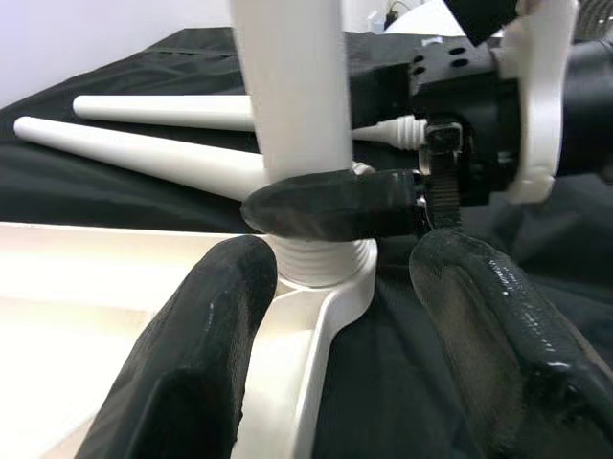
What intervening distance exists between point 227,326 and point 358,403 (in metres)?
0.12

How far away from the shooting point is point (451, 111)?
130 millimetres

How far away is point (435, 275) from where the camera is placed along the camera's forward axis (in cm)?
8.5

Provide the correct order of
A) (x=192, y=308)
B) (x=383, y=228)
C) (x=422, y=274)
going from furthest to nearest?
1. (x=383, y=228)
2. (x=422, y=274)
3. (x=192, y=308)

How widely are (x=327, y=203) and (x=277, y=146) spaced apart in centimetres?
2.8

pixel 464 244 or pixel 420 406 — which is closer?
pixel 464 244

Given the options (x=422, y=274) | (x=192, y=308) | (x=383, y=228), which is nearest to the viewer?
(x=192, y=308)

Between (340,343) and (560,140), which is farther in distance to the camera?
(340,343)

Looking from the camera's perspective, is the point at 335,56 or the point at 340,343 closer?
the point at 335,56

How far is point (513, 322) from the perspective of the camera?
0.198 ft

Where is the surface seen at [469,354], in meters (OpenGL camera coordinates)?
(0.029, -0.023, -0.071)

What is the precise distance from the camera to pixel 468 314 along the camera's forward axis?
0.07 metres

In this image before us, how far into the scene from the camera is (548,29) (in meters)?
0.11

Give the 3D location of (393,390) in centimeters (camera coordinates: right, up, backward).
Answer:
(3.4, -6.7, -16.0)

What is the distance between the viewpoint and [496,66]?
0.13 m

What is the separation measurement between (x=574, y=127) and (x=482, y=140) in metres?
0.03

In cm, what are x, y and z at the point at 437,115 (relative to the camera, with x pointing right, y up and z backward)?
(4.4, 3.9, -13.3)

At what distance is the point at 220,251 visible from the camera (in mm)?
86

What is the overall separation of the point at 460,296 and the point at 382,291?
129 mm

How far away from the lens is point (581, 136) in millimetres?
124

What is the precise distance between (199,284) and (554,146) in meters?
0.12

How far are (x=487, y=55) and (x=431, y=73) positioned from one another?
0.02 metres

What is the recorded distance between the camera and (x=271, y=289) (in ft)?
0.33
